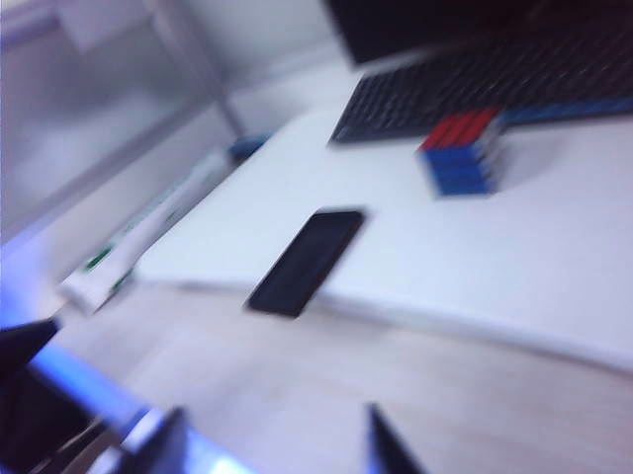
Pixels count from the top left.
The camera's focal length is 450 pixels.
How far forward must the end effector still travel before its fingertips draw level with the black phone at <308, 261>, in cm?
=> roughly 30.6 centimeters
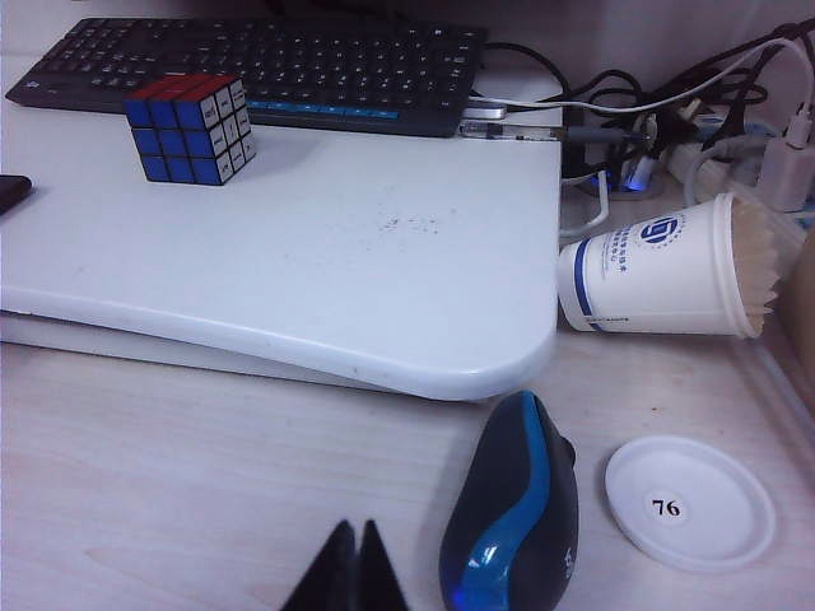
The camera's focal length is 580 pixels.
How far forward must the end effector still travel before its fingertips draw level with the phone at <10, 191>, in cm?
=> roughly 29.7 centimeters
